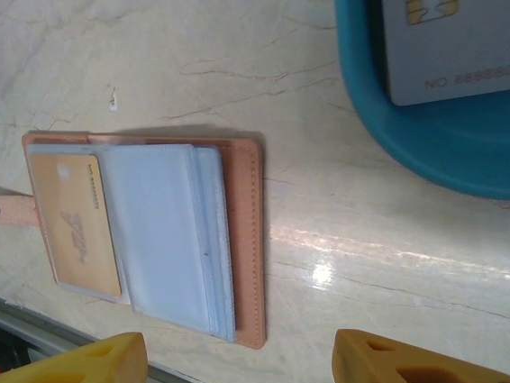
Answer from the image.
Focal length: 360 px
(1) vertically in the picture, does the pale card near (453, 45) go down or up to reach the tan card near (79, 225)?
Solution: down
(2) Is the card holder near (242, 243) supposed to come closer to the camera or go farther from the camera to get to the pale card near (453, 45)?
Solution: closer
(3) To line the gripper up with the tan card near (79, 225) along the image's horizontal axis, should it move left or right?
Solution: left
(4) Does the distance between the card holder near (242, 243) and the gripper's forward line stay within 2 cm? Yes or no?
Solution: Yes
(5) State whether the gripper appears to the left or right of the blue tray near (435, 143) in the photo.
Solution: left
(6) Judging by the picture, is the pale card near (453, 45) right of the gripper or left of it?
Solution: right
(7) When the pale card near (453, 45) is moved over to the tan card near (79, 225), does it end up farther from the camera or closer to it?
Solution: farther
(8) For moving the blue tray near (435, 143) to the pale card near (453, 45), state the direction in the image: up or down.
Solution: up
